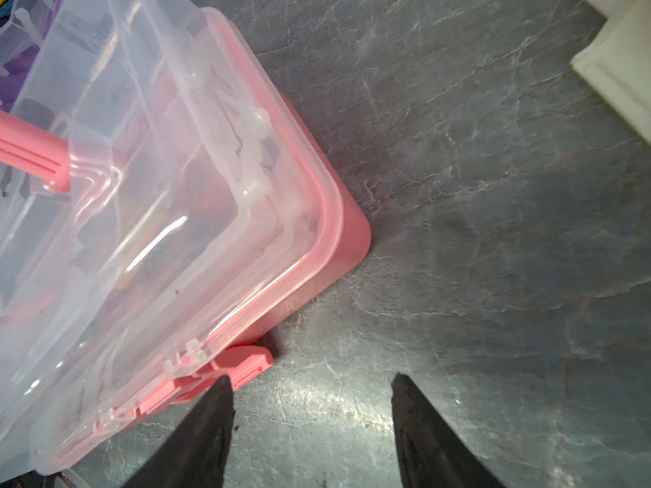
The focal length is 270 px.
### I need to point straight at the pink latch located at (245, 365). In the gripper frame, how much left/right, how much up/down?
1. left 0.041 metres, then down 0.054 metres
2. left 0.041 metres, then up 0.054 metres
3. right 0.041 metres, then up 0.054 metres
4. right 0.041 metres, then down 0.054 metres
1

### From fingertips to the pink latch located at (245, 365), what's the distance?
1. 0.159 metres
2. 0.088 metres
2

